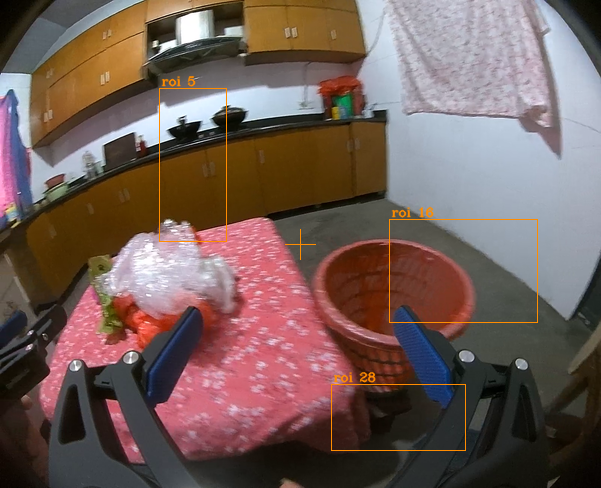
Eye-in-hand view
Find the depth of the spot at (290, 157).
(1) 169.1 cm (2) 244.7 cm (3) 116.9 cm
1
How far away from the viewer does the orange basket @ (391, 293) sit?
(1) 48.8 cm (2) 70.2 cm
1
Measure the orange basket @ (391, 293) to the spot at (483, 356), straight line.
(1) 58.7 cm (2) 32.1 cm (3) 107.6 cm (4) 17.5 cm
1
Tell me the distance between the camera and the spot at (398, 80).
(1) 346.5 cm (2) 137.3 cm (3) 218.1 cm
2
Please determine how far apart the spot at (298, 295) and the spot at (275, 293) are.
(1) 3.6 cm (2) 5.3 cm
1
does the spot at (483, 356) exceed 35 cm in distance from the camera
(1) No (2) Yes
2
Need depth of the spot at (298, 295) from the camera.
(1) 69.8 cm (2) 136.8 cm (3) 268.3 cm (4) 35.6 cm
4
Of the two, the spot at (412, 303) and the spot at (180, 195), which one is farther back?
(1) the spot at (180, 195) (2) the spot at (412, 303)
1
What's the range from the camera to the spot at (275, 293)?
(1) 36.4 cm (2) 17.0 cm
1
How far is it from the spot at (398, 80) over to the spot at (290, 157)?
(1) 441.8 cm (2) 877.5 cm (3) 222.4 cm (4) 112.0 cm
4
